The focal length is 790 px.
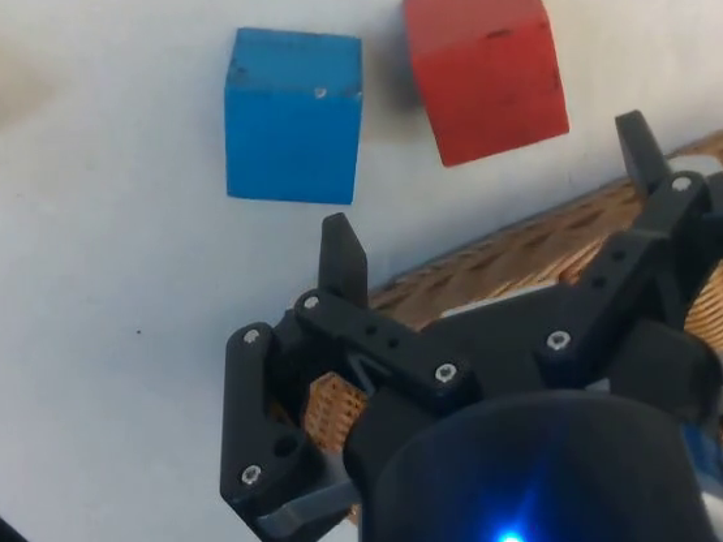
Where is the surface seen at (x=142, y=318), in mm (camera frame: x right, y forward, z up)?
(-117, 427, -26)

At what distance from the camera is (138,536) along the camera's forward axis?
0.57 metres

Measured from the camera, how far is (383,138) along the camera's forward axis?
0.35 metres

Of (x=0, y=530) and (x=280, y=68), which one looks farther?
(x=0, y=530)

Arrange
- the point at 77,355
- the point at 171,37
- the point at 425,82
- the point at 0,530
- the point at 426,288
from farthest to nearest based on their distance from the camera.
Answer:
the point at 0,530, the point at 77,355, the point at 426,288, the point at 171,37, the point at 425,82

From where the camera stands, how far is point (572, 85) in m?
0.34

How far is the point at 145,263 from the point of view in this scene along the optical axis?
1.319ft

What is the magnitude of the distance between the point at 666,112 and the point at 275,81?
0.17 metres

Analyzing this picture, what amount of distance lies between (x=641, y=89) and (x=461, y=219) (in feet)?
0.32

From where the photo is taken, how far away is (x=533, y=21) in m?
0.27

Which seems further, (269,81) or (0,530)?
(0,530)

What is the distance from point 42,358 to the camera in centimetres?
44.8

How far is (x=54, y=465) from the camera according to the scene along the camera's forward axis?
0.52 m

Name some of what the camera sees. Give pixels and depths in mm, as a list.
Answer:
- red block (486, 63): 275 mm
- blue block (293, 116): 290 mm

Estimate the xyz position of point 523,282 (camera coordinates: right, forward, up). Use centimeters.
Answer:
(6.7, 32.5, -0.5)

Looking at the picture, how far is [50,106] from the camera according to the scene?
34.3 centimetres

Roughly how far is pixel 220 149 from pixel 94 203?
6.9 cm

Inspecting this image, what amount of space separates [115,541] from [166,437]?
0.444 ft
